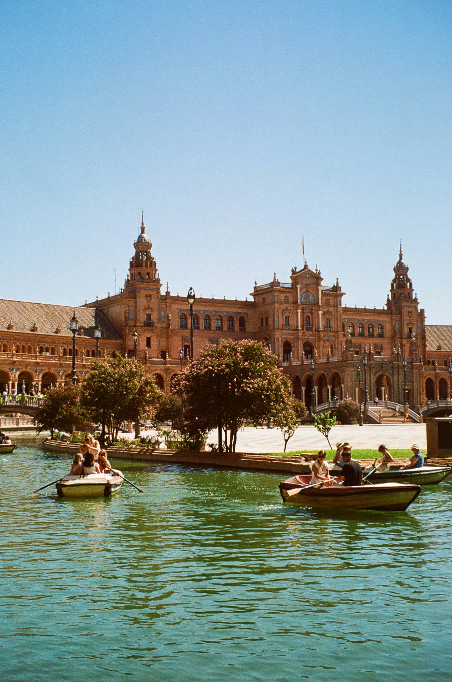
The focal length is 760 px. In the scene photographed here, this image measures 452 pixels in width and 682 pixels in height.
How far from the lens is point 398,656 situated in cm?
845

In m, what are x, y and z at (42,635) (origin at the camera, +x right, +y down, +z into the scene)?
(-2.21, 3.56, 9.16)

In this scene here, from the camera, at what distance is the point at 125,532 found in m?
15.9

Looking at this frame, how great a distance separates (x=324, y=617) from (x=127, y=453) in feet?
81.4

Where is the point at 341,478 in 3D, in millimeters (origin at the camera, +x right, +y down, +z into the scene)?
(2856, 3391, 18880)

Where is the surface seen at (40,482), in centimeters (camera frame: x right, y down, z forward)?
(-625, 476, 2554)

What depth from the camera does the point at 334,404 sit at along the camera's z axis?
7329 centimetres

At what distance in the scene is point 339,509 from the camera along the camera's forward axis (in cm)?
1797

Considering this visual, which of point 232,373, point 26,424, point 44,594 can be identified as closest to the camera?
point 44,594

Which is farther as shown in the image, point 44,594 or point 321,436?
point 321,436

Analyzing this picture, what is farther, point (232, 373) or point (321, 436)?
point (321, 436)

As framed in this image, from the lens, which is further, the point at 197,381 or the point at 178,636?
the point at 197,381

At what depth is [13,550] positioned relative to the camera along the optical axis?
1387 centimetres

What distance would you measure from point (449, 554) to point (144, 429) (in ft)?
156

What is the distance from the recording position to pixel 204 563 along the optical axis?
12.8 meters

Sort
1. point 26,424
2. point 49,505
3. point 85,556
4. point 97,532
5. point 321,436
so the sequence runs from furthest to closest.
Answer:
point 26,424
point 321,436
point 49,505
point 97,532
point 85,556

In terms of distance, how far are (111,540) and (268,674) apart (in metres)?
7.48

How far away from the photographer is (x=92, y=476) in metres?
21.5

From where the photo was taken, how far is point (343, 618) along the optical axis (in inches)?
385

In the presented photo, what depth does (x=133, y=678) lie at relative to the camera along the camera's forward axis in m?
7.88

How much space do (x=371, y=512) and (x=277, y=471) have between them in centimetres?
881

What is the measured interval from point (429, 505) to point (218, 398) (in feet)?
39.0

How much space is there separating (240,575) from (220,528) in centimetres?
433
